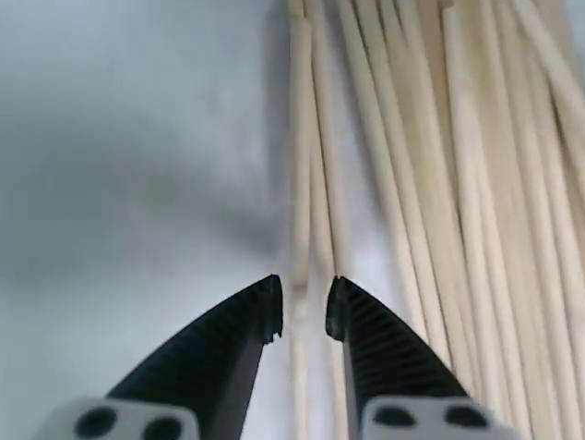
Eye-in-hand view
- If I'm looking through this camera, how far away is the spot at pixel (400,43)?
1. 0.122 metres 2. 0.556 metres 3. 1.188 metres 4. 0.260 metres
- 1
- Is the gap between the camera and the spot at pixel (145,90) smaller than 0.2 metres?
1. No 2. Yes
- 2
- Using depth, how far is the spot at pixel (125,96) from the spot at pixel (279,215)?
1. 0.099 metres 2. 0.033 metres 3. 0.057 metres
- 3
